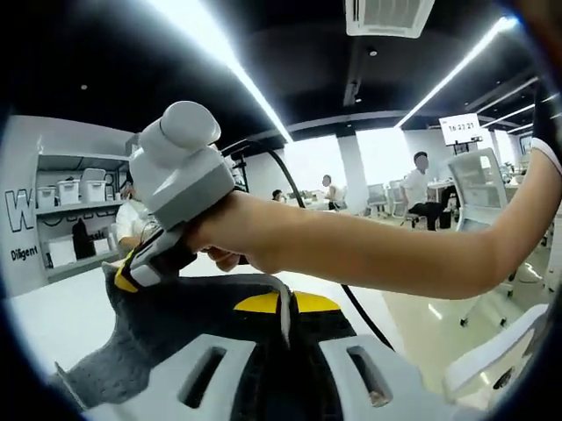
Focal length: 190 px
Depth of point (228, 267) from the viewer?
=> roughly 6.3 inches
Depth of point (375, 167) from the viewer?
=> roughly 196.6 inches
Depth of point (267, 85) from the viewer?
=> roughly 112.9 inches
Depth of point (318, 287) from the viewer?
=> roughly 12.4 inches
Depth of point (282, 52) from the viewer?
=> roughly 80.4 inches
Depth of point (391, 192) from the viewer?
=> roughly 162.3 inches
